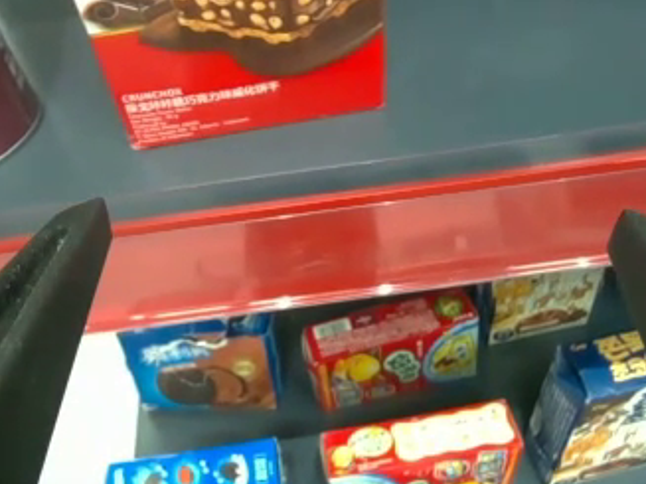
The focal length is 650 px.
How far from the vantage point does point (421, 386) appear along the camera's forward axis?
56.9 centimetres

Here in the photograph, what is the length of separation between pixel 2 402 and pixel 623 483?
0.533 meters

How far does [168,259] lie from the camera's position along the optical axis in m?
0.211

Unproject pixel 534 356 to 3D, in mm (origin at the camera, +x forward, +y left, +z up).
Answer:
(582, -190, -105)

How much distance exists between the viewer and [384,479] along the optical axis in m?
0.466

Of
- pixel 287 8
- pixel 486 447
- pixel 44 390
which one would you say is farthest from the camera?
pixel 486 447

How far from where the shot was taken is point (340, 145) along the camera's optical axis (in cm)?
21.5

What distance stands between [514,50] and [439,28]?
0.104 ft

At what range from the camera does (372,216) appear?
0.208 metres

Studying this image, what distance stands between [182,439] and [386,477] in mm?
191

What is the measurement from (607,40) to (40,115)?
0.217m

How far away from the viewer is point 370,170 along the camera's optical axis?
208 millimetres

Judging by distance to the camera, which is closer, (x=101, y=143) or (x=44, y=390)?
(x=44, y=390)

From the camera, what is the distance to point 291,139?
0.723 feet

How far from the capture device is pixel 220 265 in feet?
0.696

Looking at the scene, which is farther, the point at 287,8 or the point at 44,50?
the point at 44,50

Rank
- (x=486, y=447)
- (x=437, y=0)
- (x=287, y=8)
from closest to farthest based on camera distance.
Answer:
(x=287, y=8) → (x=437, y=0) → (x=486, y=447)

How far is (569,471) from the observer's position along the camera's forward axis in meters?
0.490

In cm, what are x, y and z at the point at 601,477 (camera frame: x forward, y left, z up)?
(50.9, -22.1, -18.8)

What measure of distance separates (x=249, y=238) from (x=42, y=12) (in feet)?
0.580

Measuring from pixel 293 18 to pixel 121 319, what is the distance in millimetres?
114

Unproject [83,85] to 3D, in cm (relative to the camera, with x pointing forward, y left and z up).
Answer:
(25.7, 9.6, 6.2)

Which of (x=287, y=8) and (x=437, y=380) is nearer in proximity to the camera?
(x=287, y=8)
